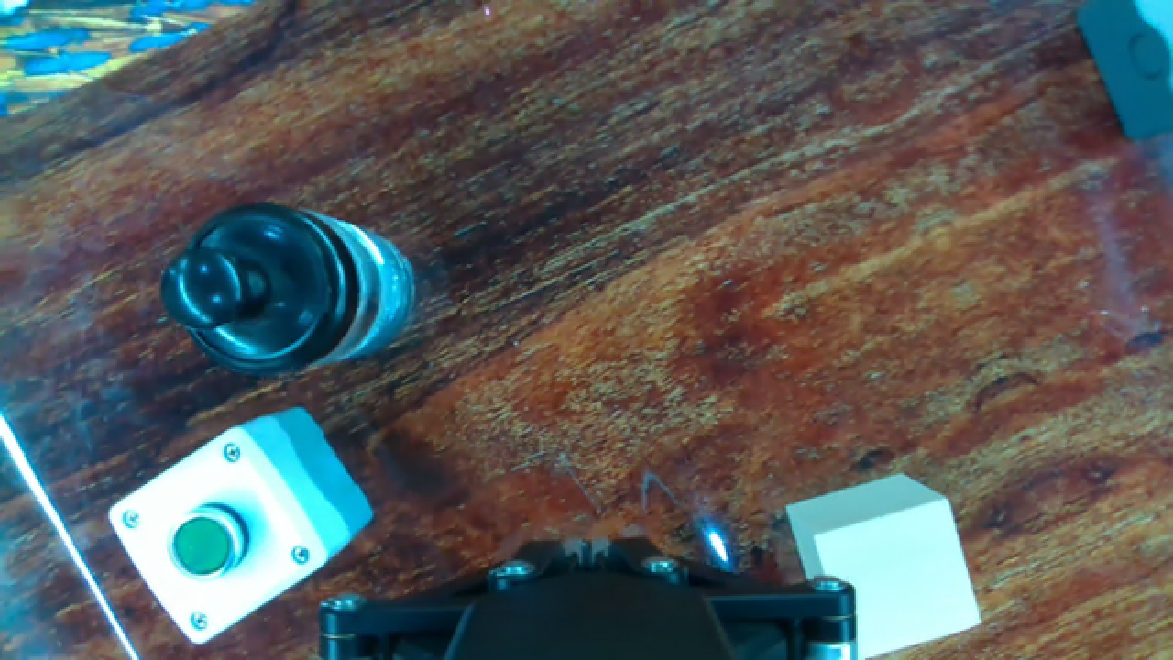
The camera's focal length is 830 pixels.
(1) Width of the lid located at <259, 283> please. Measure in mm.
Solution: 62 mm.
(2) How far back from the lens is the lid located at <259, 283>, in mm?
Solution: 288 mm.
